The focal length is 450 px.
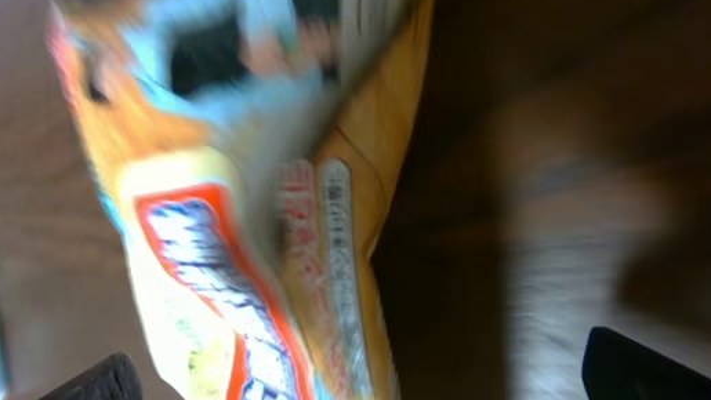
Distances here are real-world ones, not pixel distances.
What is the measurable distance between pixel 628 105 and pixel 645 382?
52 millimetres

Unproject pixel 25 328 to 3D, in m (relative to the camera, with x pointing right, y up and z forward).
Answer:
(-0.237, -0.093, 0.312)

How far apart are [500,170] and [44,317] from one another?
1.016 feet

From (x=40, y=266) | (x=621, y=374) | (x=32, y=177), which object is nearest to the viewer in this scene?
(x=621, y=374)

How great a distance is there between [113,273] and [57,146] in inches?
2.85

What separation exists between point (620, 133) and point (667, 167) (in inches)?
0.43

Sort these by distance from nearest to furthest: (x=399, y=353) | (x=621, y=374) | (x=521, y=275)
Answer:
(x=621, y=374), (x=521, y=275), (x=399, y=353)

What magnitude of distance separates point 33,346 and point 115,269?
0.159 m

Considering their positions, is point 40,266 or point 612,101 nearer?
point 612,101

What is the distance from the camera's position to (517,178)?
105 millimetres

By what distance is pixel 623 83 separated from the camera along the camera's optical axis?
0.294ft

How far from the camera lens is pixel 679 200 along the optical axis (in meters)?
0.088

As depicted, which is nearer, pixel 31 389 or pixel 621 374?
pixel 621 374

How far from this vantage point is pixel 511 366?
4.47 inches

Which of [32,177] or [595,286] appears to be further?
[32,177]

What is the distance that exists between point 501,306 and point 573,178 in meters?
0.036

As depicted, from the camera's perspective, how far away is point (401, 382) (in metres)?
0.134

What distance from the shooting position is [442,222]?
0.384ft

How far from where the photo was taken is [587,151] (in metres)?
0.096

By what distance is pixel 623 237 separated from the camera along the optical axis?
9.5 centimetres

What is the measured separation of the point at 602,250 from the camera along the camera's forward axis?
0.097 metres

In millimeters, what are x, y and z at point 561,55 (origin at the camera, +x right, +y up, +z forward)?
(43, 30, 95)

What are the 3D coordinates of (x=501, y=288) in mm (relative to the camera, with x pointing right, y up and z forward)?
(36, -22, 111)
